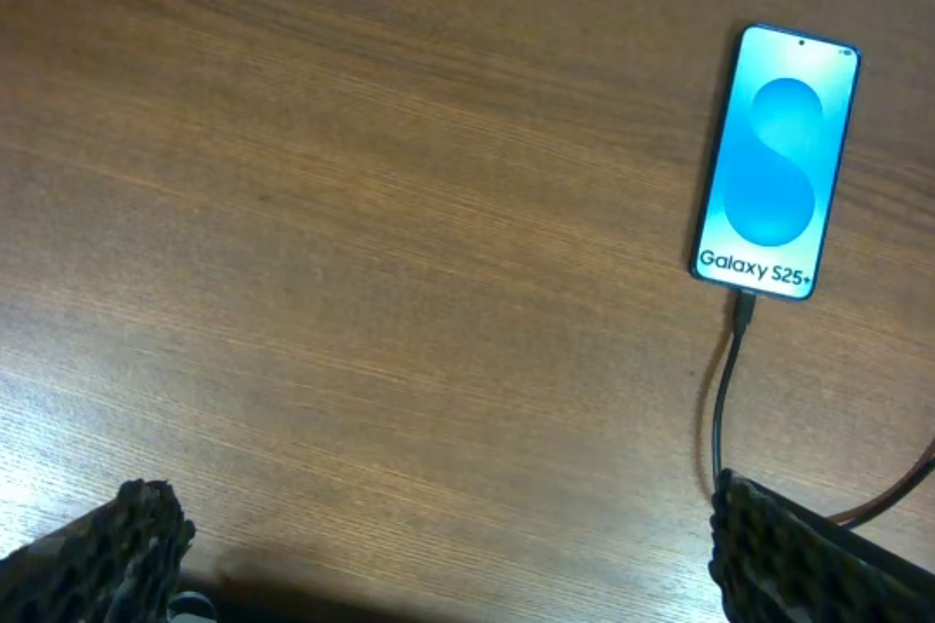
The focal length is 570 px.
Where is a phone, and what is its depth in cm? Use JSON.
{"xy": [793, 82], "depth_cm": 33.5}
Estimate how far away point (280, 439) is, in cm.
32.6
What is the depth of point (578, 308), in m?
0.335
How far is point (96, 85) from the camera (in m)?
0.321
